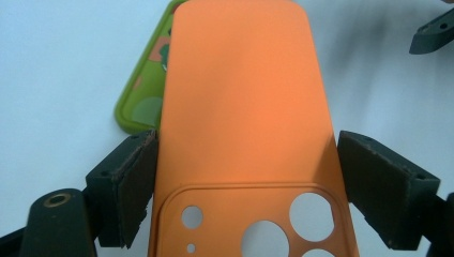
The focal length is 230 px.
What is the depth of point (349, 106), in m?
0.207
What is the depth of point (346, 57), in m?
0.231
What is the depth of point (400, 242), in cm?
6.2
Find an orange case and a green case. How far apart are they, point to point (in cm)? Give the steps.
Orange case: at (247, 151), depth ≈ 8.5 cm
Green case: at (139, 104), depth ≈ 18.2 cm
Offset in the image plane ≈ 8.1 cm
Depth offset = 18.2 - 8.5 = 9.7 cm
Distance = √(offset in the image plane² + depth offset²) = √(8.1² + 9.7²) = 12.6 cm
